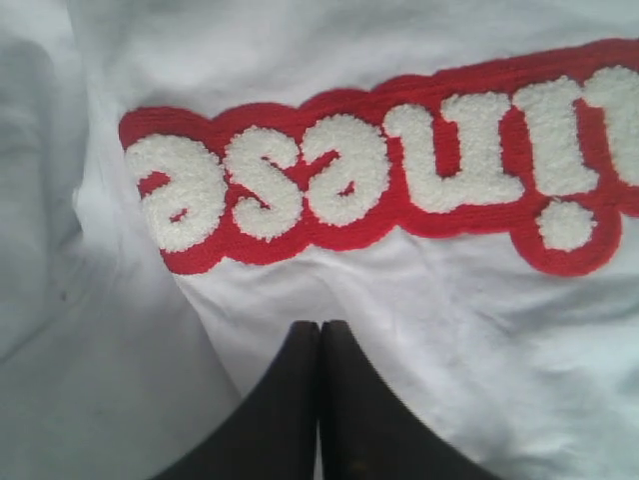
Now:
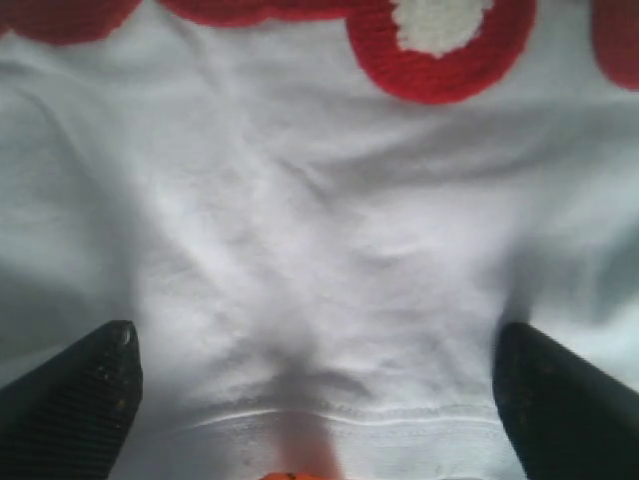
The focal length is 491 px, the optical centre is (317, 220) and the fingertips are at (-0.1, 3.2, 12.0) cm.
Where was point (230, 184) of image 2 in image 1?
[443, 327]
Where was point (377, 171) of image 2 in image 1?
[542, 317]
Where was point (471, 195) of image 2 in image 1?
[605, 331]
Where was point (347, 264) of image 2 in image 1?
[530, 377]
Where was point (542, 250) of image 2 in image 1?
out of view
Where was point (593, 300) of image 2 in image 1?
out of view
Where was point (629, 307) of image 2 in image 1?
out of view
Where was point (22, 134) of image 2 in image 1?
[316, 301]
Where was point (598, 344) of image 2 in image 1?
out of view
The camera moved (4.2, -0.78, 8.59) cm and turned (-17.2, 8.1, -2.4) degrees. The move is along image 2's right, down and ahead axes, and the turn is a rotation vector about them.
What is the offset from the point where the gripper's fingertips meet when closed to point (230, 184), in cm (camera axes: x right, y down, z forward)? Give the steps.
Match in image 1: (443, 327)
Lens distortion: small
Without the rotation = (443, 327) rotated by (17.2, -8.1, 2.4) degrees = (368, 180)
Shift in x = 368 - 230 = 138 px
Pixels from centre = 368 - 317 = 51 px
Depth = (focal length * move right - pixels from centre * move ahead) / shift = (491 * 4.2 - 51 * 8.59) / 138 = (2062.2 - 438.09) / 138 = 1624.11 / 138 = 11.8 cm
Right of the camera = (x - centre x) * depth / focal length = (230 - 317) * 11.8 / 491 = -2.1 cm
Down from the camera = (y - centre y) * depth / focal length = (184 - 220) * 11.8 / 491 = -0.9 cm
From the fingertips = (right, down, depth) - fingertips = (-2.1, -0.9, 11.8) - (-0.1, 3.2, 12.0) = (-2.0, -4.1, -0.2) cm
Between the fingers? no
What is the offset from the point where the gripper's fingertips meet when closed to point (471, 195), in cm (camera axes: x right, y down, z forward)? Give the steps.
Match in image 1: (605, 331)
Lens distortion: too large to triangulate
Depth by eye ≈ 11.2 cm
Right of the camera = (x - centre x) * depth / focal length = (471 - 317) * 11.2 / 491 = 3.5 cm
Down from the camera = (y - centre y) * depth / focal length = (195 - 220) * 11.2 / 491 = -0.6 cm
From the fingertips = (right, down, depth) - fingertips = (3.5, -0.6, 11.2) - (-0.1, 3.2, 12.0) = (3.6, -3.8, -0.8) cm
Between the fingers? no
